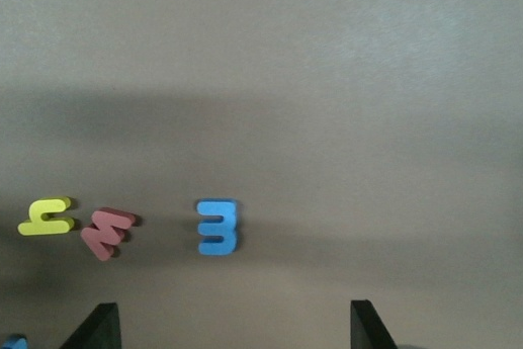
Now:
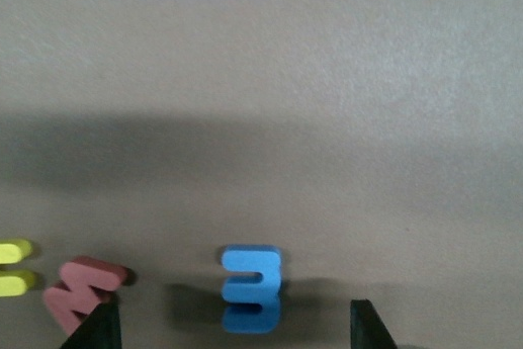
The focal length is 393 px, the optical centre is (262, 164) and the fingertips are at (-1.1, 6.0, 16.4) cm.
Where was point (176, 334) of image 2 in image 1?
[169, 255]
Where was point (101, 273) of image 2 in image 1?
[119, 218]
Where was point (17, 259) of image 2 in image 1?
[63, 209]
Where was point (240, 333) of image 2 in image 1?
[210, 254]
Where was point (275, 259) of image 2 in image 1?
[232, 207]
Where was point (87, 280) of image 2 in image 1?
[109, 222]
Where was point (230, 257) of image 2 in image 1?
[202, 206]
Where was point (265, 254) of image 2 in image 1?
[226, 204]
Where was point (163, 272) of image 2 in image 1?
[160, 216]
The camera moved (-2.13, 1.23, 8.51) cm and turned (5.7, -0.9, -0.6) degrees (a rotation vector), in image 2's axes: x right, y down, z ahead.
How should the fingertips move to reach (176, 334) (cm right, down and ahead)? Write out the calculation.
Same point in image 1: (169, 255)
Lens distortion: small
Without the rotation = (169, 255) rotated by (-5.7, 0.9, 0.6) degrees = (172, 296)
Shift in y = 296 - 334 = -38 px
Pixels from centre = 296 - 164 = 132 px
Depth = (focal length * move down - pixels from centre * move ahead) / shift = (393 * 1.23 - 132 * 8.51) / (-38) = (483.39 - 1123.32) / (-38) = -639.93 / (-38) = 16.8 cm
Right of the camera = (x - centre x) * depth / focal length = (176 - 262) * 16.8 / 393 = -3.7 cm
Down from the camera = (y - centre y) * depth / focal length = (334 - 164) * 16.8 / 393 = 7.3 cm
From the fingertips = (right, down, depth) - fingertips = (-3.7, 7.3, 16.8) - (-1.1, 6.0, 16.4) = (-2.6, 1.3, 0.4) cm
Would closing now pinch that exact spot? maybe
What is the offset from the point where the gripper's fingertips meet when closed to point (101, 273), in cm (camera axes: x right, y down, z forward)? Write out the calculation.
Same point in image 1: (119, 218)
Lens distortion: small
Without the rotation = (119, 218) rotated by (-5.7, 0.9, 0.6) degrees = (123, 257)
Shift in x = 123 - 101 = 22 px
Pixels from centre = 123 - 262 = -139 px
Depth = (focal length * move right - pixels from centre * move ahead) / shift = (393 * (-2.13) - (-139) * 8.51) / 22 = (-837.09 - (-1182.89)) / 22 = 345.8 / 22 = 15.7 cm
Right of the camera = (x - centre x) * depth / focal length = (101 - 262) * 15.7 / 393 = -6.4 cm
Down from the camera = (y - centre y) * depth / focal length = (273 - 164) * 15.7 / 393 = 4.4 cm
From the fingertips = (right, down, depth) - fingertips = (-6.4, 4.4, 15.7) - (-1.1, 6.0, 16.4) = (-5.3, -1.6, -0.7) cm
Would closing now pinch that exact spot? no
